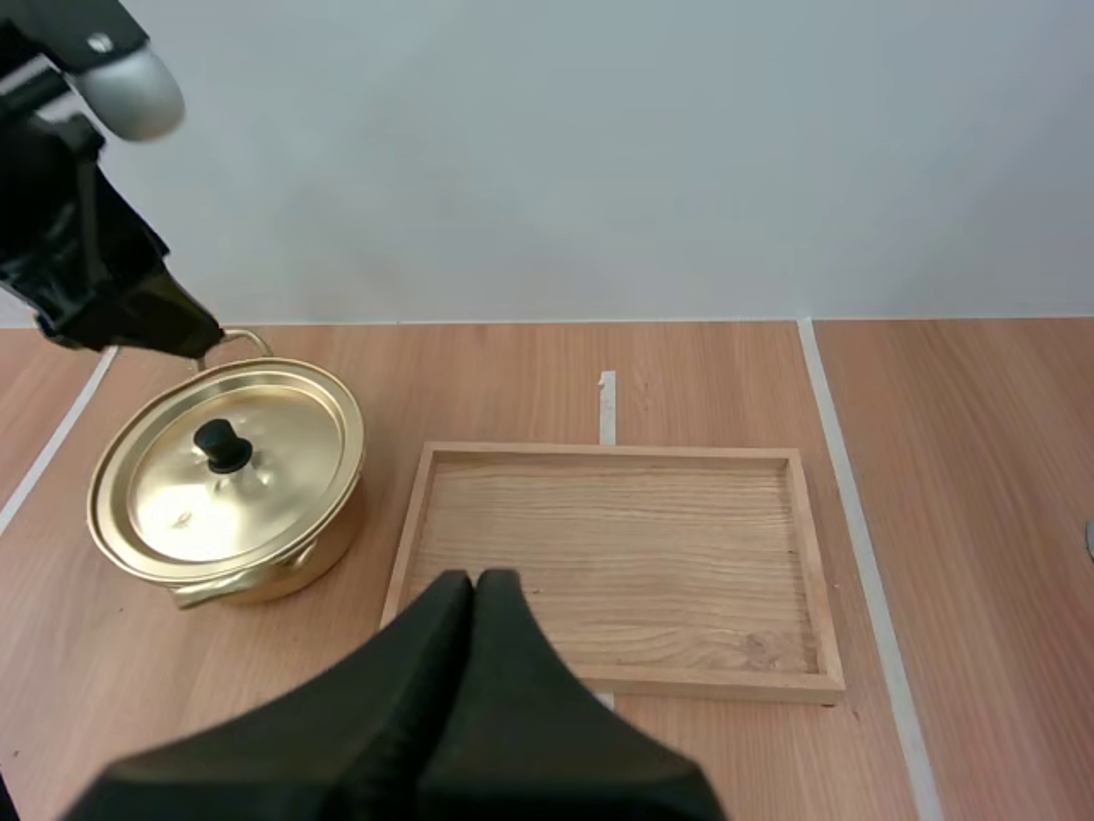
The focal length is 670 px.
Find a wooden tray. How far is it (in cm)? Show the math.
Position in the image: (667, 563)
Edge pixels: (397, 553), (822, 578)
Size in pixels = sqrt((822 - 397)**2 + (578 - 553)**2) = 426 px
True size ~ 25.9 cm
Depth = focal length * true size / size in pixels = 670 * 25.9 / 426 = 40.7 cm
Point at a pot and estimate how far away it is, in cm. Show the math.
Position in the image: (226, 496)
Edge pixels: (145, 579), (341, 383)
Size in pixels = sqrt((341 - 145)**2 + (579 - 383)**2) = 277 px
True size ~ 16.2 cm
Depth = focal length * true size / size in pixels = 670 * 16.2 / 277 = 39.2 cm
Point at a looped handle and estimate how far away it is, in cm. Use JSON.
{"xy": [267, 351], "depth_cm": 48.2}
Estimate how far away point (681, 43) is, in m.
0.397
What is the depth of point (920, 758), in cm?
34.6
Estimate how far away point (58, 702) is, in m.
0.400
